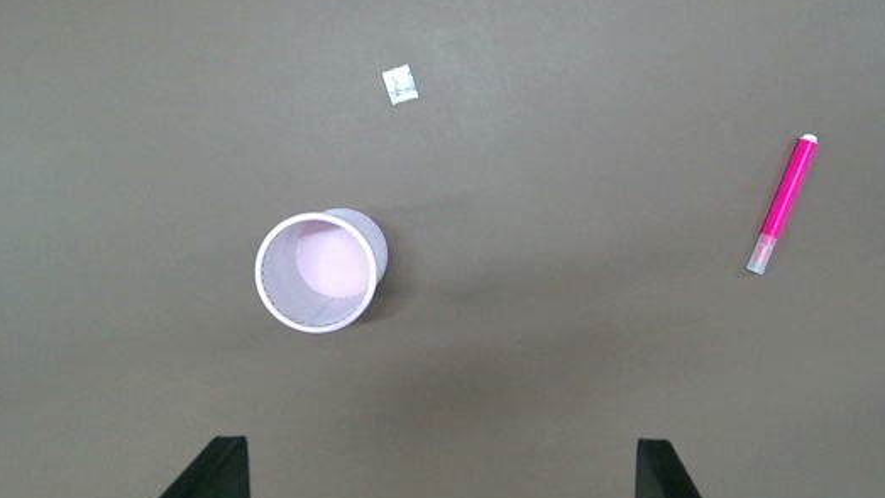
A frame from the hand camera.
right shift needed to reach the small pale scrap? no
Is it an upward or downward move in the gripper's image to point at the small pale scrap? up
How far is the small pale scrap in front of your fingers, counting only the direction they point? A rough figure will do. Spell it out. forty-one centimetres
